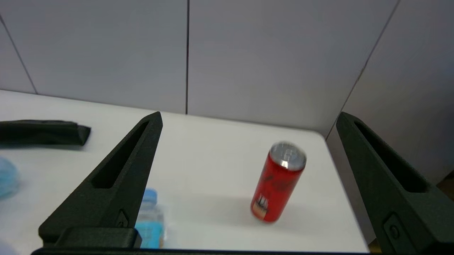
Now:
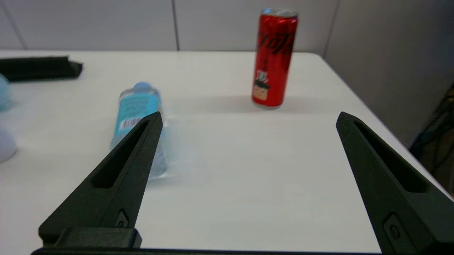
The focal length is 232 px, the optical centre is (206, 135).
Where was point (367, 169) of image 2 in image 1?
on the gripper
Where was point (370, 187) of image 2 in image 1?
on the gripper
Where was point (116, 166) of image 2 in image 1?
on the gripper
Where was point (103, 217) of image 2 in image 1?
on the gripper
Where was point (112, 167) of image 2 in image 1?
on the gripper
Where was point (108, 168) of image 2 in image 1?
on the gripper
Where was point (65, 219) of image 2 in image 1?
on the gripper
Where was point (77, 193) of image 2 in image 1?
on the gripper
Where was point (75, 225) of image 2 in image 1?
on the gripper
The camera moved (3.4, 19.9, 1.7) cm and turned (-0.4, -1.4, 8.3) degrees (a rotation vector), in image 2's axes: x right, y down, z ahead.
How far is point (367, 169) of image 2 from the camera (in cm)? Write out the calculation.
In image 1: it moves with the camera, so can't triangulate
Depth by eye: about 9.5 cm
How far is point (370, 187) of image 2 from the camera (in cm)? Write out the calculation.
In image 1: it moves with the camera, so can't triangulate
Depth by eye: about 9.3 cm
